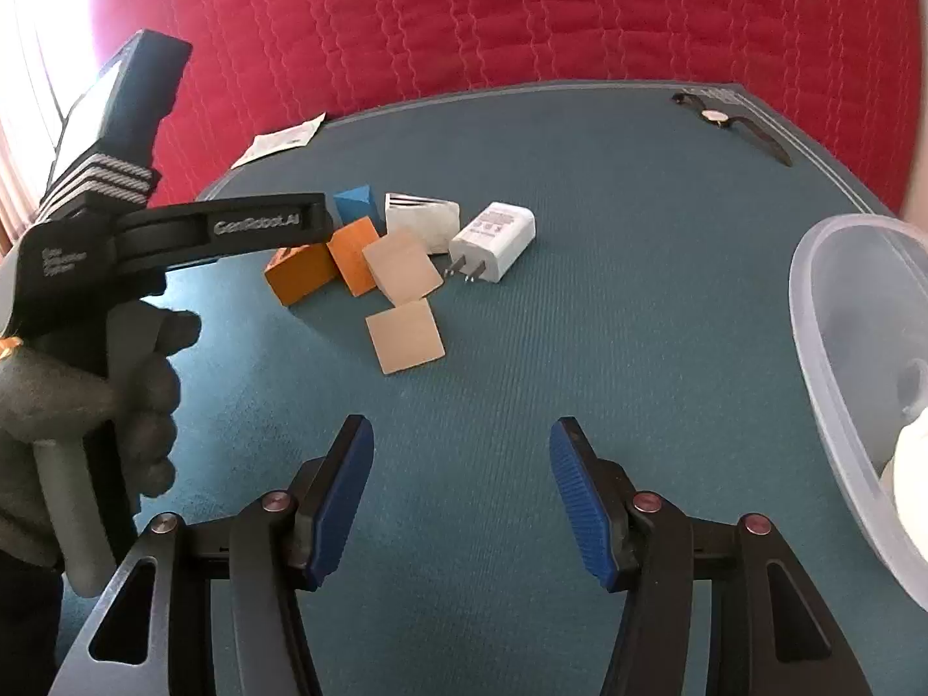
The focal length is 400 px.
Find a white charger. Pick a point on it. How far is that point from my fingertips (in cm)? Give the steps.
Where the fingertips would meet: at (462, 430), depth ≈ 12.9 cm
White charger: at (495, 238), depth ≈ 20.3 cm
Forward = object depth - fingertip depth = 20.3 - 12.9 = 7.4 cm
Right of the fingertips ≈ 1.7 cm
Down from the fingertips ≈ -7.9 cm
Distance = √(forward² + right² + down²) = √(7.4² + 1.7² + (-7.9)²) = 11.0 cm
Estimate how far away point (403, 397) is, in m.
0.172
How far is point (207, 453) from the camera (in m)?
0.168
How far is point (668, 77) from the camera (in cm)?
43.5
